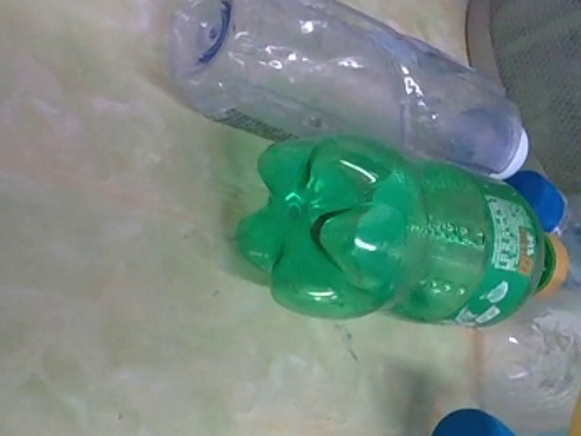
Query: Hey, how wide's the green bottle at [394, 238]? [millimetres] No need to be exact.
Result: About 54 mm
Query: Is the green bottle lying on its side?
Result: Yes, it is on its side.
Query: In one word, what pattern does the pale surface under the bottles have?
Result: Marbled
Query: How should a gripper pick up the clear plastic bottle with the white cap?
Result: Grip its body gently to avoid crushing it.
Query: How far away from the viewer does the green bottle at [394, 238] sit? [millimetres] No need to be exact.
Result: About 197 mm
